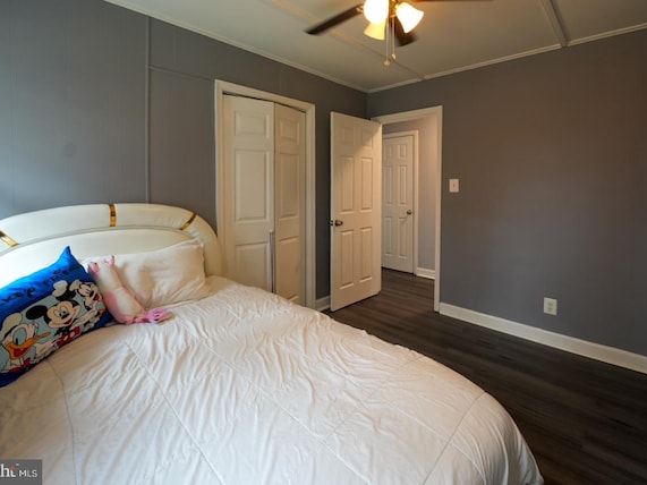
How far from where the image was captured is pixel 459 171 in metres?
3.31

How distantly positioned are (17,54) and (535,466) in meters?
3.08

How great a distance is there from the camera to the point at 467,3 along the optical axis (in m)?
2.03

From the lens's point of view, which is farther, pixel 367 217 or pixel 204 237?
pixel 367 217

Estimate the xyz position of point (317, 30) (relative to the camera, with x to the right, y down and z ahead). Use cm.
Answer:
(-3, -117, 185)

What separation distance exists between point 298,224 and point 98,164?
175cm

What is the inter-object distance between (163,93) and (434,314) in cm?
315

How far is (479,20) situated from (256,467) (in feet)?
9.31

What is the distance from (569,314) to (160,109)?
354 centimetres

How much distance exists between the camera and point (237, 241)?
2.87m

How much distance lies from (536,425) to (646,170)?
1.95 metres

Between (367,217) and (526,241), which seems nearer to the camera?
(526,241)

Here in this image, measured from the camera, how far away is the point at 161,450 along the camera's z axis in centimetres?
86

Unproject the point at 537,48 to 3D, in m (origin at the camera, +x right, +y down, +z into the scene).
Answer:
(1.74, -1.58, 2.71)

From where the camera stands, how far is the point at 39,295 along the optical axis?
138 centimetres

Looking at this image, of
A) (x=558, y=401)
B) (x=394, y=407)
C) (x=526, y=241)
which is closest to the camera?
(x=394, y=407)

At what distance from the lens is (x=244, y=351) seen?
1.37 meters

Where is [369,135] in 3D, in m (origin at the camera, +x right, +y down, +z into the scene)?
(0.53, -1.23, 3.84)

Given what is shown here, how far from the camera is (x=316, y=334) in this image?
1515 mm

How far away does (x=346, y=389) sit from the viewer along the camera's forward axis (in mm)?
1103

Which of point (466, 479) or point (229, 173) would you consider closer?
point (466, 479)

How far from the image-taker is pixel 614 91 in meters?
2.45

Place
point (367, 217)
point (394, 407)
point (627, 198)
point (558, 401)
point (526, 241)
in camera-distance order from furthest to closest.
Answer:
point (367, 217), point (526, 241), point (627, 198), point (558, 401), point (394, 407)
